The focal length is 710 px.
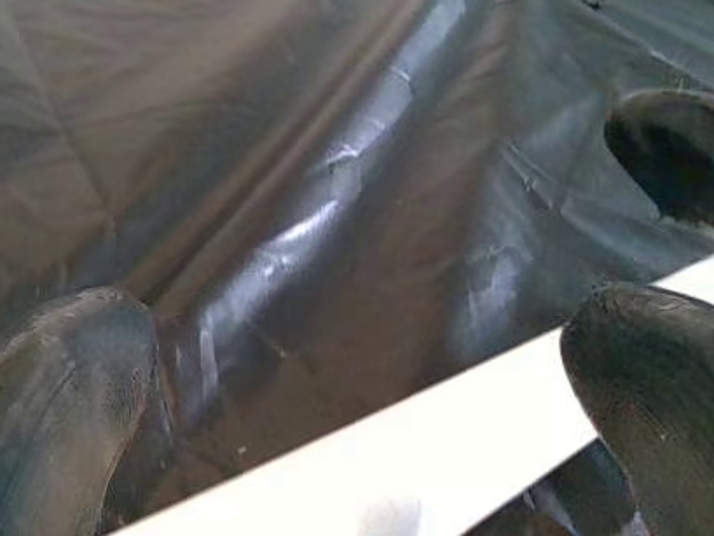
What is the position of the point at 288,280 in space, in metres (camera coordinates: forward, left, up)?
(0.231, 0.022, -0.004)

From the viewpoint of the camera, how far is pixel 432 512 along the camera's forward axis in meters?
0.16

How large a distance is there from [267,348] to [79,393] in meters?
0.14

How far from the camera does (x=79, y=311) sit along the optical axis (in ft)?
0.28

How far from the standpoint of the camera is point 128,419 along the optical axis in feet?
0.30

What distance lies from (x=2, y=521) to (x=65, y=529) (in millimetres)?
14

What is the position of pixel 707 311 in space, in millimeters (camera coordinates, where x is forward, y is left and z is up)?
(83, -39, -5)

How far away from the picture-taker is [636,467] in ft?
0.29

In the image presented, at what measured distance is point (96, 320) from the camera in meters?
0.08

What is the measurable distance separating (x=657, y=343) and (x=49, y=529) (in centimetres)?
6.9

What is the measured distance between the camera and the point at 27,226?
238 millimetres

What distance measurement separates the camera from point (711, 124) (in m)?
0.14

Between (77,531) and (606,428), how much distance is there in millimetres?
68

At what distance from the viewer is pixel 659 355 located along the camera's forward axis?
83 mm

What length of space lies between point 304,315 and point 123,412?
136mm

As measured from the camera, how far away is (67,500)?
7.0 cm

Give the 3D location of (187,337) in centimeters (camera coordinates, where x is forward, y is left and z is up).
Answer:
(21.1, 5.1, -2.1)
